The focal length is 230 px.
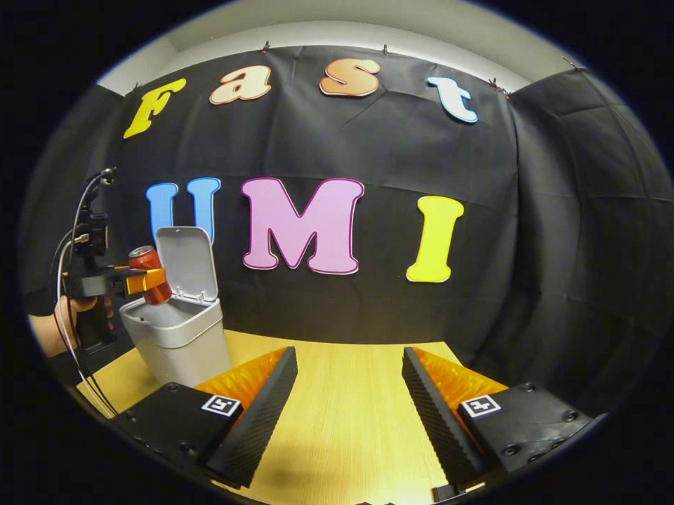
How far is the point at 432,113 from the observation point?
23.73 inches

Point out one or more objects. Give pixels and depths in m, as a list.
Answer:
- bin (175, 341): 0.310 m

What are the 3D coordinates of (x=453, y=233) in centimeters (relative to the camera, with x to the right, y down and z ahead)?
(39.2, -7.3, 68.5)

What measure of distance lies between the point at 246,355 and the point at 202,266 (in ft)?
1.448

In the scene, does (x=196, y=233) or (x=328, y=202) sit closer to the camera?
(x=196, y=233)

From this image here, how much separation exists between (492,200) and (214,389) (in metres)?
0.906

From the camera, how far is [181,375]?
31.8 centimetres

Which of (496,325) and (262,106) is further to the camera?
(496,325)

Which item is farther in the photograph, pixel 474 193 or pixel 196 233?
pixel 474 193

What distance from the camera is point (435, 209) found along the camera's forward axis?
26.19 inches

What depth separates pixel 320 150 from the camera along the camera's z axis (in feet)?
2.057

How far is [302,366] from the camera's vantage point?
2.103 feet

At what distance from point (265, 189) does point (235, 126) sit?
11.87 inches

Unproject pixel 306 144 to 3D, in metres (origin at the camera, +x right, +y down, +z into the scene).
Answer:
(-0.096, -0.382, 0.622)

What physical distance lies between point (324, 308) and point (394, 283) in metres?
0.254

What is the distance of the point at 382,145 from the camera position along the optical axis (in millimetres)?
627

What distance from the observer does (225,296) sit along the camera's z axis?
2.392ft

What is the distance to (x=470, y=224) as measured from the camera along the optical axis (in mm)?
678
